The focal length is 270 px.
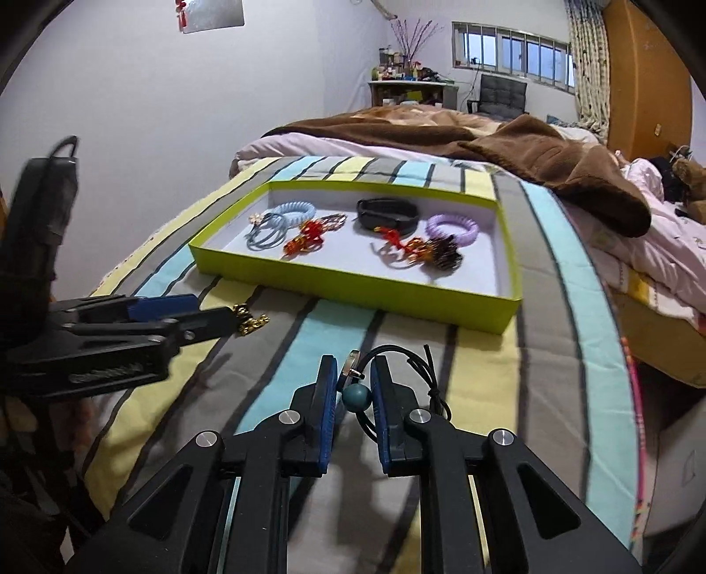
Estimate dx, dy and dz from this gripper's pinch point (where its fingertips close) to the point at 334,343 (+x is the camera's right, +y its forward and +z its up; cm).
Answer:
(-1.2, 4.5, 0.6)

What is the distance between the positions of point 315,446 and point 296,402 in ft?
0.069

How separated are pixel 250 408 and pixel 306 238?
15.8cm

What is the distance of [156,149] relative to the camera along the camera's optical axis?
890mm

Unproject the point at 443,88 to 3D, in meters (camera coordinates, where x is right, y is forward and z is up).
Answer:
(0.820, 1.784, 1.840)

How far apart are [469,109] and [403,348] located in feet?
8.214

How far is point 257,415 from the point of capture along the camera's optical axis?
138 millimetres

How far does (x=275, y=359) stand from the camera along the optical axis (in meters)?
0.168

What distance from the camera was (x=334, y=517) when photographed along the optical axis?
97 mm

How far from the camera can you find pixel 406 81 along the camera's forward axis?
1836 mm

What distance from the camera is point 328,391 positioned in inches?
3.72

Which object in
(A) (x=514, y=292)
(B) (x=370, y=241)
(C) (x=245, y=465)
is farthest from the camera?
(B) (x=370, y=241)

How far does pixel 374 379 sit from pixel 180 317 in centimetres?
10.6

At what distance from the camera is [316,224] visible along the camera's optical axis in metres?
0.242

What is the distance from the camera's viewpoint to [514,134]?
0.575 m

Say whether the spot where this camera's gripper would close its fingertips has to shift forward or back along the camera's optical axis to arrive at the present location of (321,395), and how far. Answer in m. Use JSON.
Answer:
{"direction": "back", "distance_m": 0.038}

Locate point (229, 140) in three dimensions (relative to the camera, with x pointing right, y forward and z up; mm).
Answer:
(-674, 1215, 866)

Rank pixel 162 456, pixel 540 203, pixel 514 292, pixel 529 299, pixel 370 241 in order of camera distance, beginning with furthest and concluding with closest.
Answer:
pixel 540 203 → pixel 370 241 → pixel 529 299 → pixel 514 292 → pixel 162 456

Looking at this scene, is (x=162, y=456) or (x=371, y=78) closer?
(x=162, y=456)

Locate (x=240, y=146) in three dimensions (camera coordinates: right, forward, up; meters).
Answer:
(-0.634, 1.295, 0.859)

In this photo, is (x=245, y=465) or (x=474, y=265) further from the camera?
(x=474, y=265)

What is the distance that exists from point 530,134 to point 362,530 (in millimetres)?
896

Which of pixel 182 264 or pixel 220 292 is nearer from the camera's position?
pixel 220 292

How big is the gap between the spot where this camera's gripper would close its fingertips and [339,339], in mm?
49

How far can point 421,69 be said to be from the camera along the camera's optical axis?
1.847 meters

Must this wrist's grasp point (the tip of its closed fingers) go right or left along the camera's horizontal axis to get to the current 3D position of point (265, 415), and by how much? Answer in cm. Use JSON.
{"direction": "left", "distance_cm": 4.9}

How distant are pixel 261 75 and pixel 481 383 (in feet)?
5.915
